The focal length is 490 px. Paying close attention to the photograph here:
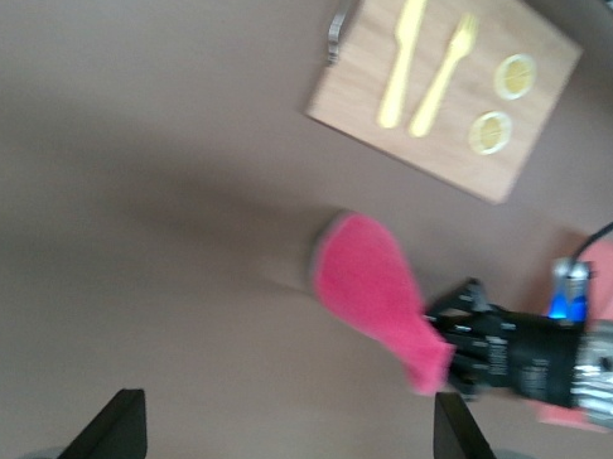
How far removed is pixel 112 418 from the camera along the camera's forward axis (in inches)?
5.24

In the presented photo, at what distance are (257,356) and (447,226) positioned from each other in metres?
0.325

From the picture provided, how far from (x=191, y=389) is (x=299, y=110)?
38.9 centimetres

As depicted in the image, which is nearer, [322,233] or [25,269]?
[25,269]

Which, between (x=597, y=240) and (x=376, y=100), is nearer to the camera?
(x=376, y=100)

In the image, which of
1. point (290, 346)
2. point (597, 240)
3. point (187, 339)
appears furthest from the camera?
point (597, 240)

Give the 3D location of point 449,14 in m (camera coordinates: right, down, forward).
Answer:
(0.172, -0.258, 0.572)

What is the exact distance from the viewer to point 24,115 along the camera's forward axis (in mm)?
463

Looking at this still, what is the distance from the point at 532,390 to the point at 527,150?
415 millimetres

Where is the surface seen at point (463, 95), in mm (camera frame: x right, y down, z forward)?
(205, -175, 625)

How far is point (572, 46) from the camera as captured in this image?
2.184ft

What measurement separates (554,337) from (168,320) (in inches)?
16.79

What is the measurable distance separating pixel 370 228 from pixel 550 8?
15.04 inches

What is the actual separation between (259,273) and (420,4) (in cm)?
37.5

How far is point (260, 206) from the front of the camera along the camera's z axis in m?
0.587

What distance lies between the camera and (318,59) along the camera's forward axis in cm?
54.2

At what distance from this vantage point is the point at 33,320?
1.785 feet

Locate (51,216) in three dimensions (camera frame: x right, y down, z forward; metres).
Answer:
(-0.262, -0.014, 0.508)

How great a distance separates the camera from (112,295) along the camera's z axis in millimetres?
566

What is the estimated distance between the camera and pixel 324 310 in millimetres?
684

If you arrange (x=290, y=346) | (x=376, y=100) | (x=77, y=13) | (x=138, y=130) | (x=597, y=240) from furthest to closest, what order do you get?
1. (x=597, y=240)
2. (x=290, y=346)
3. (x=376, y=100)
4. (x=138, y=130)
5. (x=77, y=13)

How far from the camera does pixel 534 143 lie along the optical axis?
0.705 metres

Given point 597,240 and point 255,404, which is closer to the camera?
point 255,404
